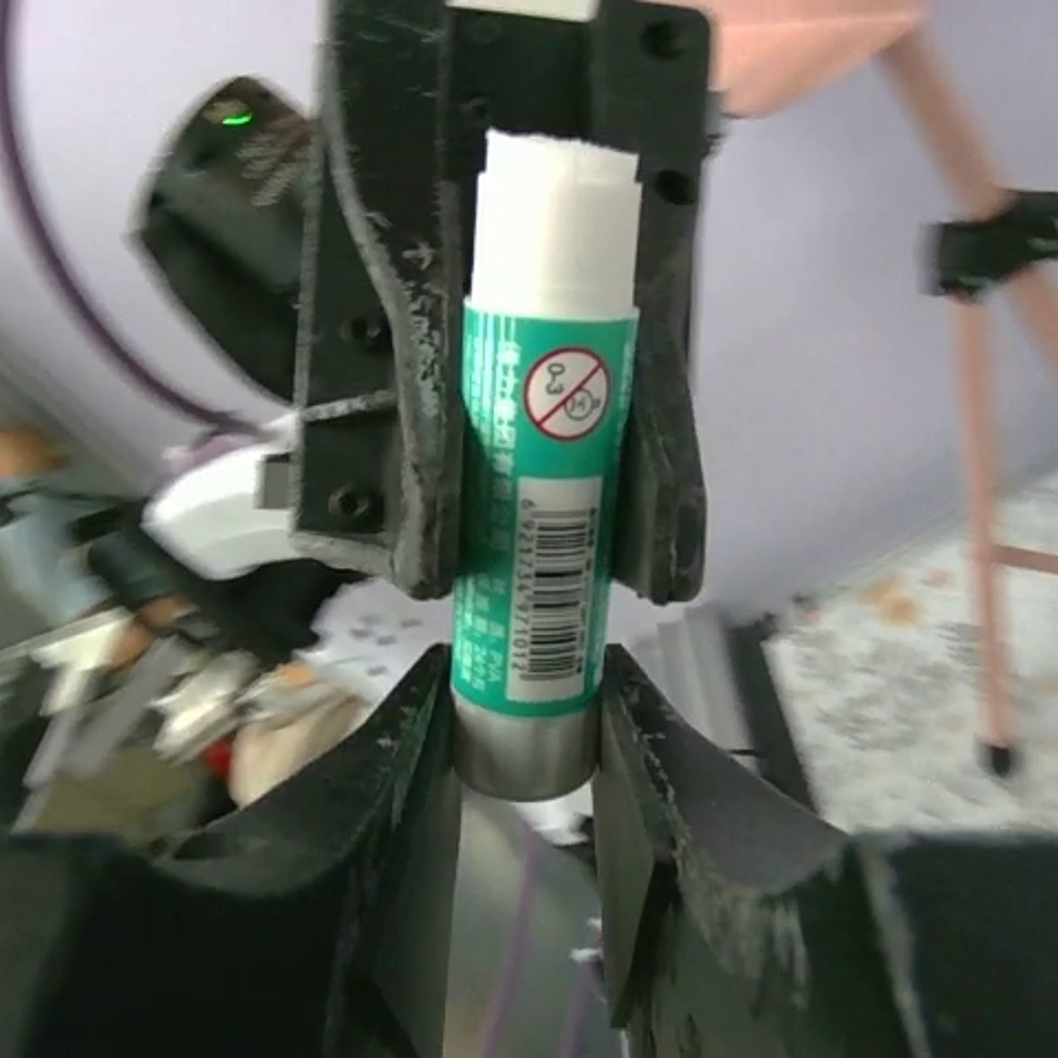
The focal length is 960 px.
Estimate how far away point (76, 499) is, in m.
0.767
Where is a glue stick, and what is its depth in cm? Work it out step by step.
Position in the image: (547, 353)
Edges: (466, 462), (616, 476)
Span in the image = √((616 − 466)² + (476 − 462)²) = 151 px
Physical span ≈ 1.7 cm
Depth = focal length × physical span ÷ span in the image = 960 × 1.7 ÷ 151 = 10.8 cm
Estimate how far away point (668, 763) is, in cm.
9.2
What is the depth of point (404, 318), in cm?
12.6
